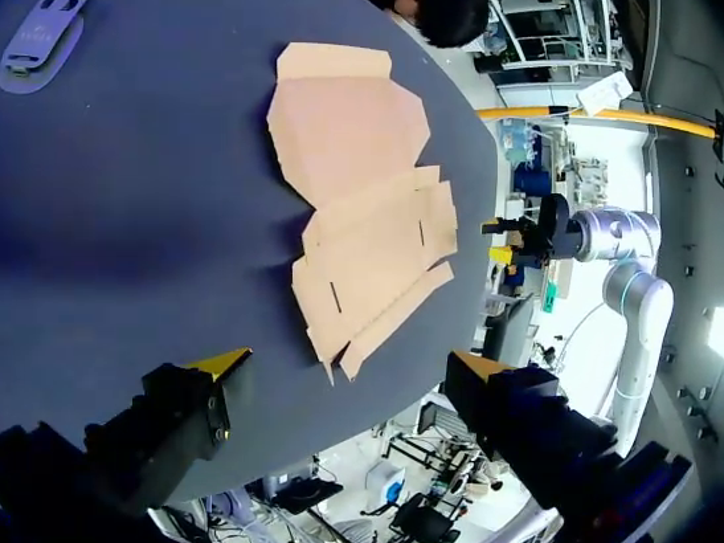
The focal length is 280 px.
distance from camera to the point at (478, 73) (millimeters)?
2446mm
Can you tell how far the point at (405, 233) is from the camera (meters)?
0.404m
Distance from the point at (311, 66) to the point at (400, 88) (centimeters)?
16.6cm
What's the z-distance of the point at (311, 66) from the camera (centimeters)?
23.3cm
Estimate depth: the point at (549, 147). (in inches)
133.5in
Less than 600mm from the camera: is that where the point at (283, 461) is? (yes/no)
yes
